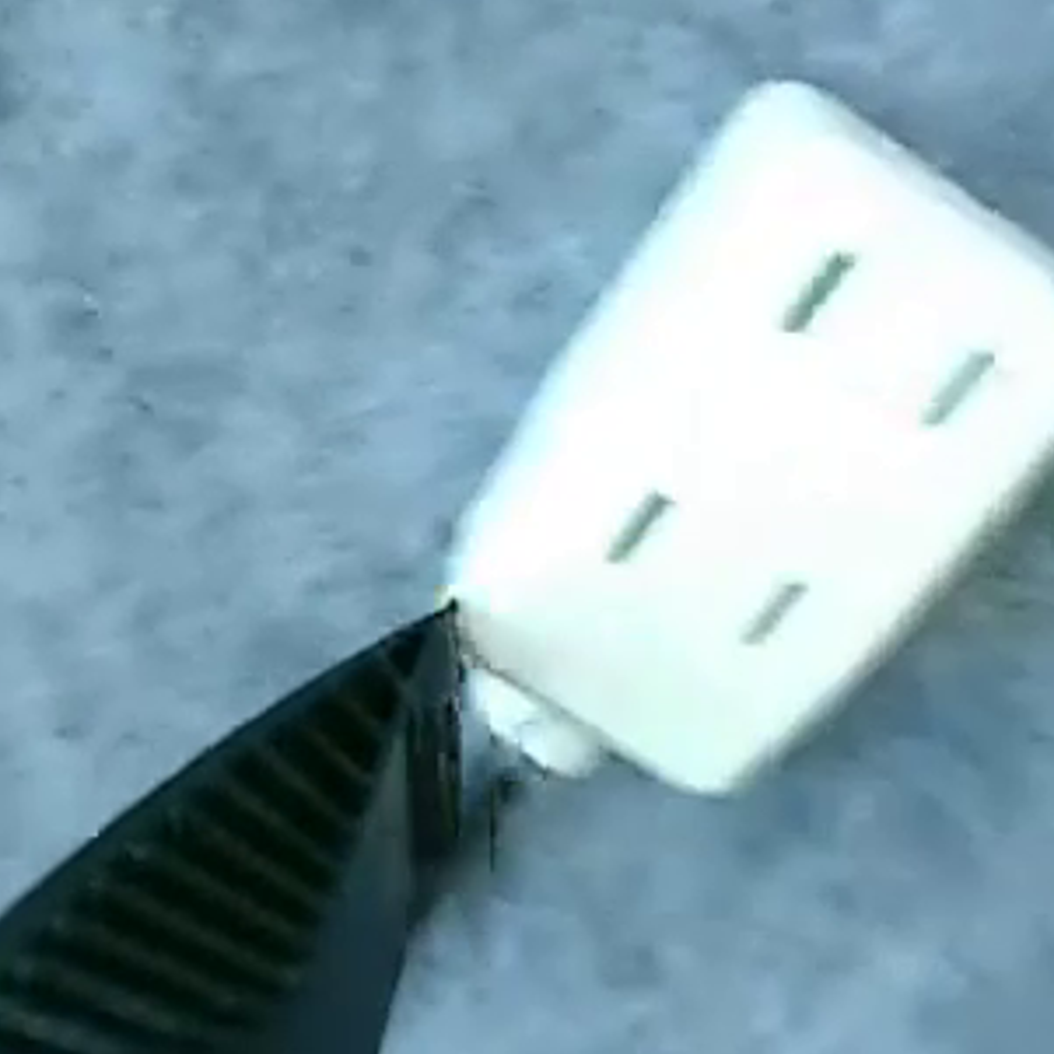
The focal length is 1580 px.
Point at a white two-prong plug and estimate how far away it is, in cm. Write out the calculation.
Location: (838, 365)
Endpoints: (568, 345), (930, 603)
Size in pixels = √((930 - 568)² + (603 - 345)²) = 445 px
True size ≈ 3.3 cm
Distance from the camera = focal length · true size / size in pixels = 1580 · 3.3 / 445 = 11.7 cm
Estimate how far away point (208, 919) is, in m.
0.10
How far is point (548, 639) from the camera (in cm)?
12.0
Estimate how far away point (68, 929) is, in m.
0.09
